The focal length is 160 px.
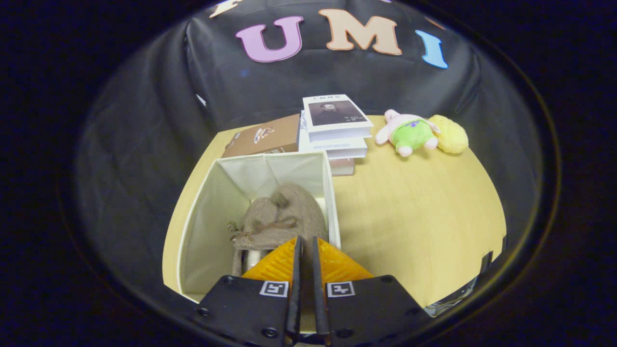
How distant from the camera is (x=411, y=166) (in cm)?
40.1

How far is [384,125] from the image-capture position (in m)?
0.54

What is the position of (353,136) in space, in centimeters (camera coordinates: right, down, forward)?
(10.5, -12.7, 37.8)

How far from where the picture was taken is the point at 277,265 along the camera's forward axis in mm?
93

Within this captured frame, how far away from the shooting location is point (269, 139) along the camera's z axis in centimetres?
44.8

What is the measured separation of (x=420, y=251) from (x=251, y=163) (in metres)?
0.40

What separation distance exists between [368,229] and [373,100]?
694mm

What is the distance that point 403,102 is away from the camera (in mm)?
618

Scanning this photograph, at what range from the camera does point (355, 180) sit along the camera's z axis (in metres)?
0.40

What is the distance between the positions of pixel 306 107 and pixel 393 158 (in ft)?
1.08

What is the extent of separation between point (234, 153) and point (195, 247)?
0.38m

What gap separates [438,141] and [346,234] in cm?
48.1

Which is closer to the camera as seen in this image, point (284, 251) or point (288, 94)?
point (284, 251)

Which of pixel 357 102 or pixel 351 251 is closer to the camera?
pixel 351 251

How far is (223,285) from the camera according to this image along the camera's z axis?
5.7cm

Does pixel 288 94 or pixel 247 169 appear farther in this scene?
pixel 288 94

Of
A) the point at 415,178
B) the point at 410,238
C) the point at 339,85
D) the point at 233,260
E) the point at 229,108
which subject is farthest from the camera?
the point at 229,108

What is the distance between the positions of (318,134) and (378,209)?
248 mm

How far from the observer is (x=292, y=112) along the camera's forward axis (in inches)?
30.07

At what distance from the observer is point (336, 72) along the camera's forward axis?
554 mm

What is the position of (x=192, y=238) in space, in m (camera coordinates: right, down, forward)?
(-0.171, 0.096, 0.162)

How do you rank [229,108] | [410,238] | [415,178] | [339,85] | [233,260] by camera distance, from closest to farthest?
[233,260]
[410,238]
[415,178]
[339,85]
[229,108]

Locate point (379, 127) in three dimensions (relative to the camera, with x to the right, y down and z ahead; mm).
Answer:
(256, -228, 533)
